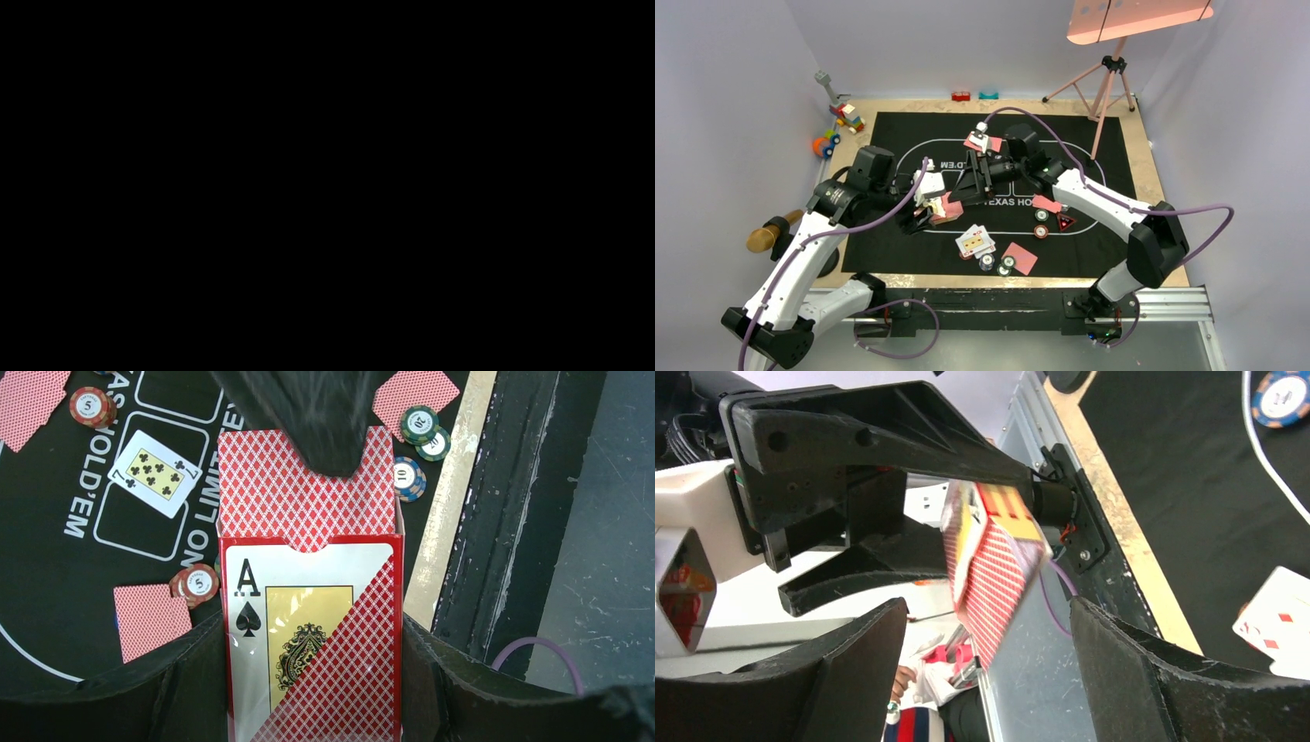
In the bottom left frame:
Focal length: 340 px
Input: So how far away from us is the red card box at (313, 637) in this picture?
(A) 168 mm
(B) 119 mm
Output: (B) 119 mm
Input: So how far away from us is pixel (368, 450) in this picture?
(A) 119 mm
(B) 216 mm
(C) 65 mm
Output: (A) 119 mm
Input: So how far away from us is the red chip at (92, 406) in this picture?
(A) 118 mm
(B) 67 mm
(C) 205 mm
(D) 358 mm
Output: (D) 358 mm
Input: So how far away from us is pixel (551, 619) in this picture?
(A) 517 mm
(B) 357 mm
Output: (B) 357 mm
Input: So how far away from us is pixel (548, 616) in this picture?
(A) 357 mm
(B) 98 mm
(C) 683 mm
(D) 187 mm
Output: (A) 357 mm
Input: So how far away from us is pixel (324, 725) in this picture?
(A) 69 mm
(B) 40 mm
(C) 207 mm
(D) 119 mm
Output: (D) 119 mm
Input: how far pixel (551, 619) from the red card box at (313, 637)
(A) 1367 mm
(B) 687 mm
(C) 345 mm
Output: (C) 345 mm
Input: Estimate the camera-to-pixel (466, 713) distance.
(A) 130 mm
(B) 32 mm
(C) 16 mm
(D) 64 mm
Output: (D) 64 mm
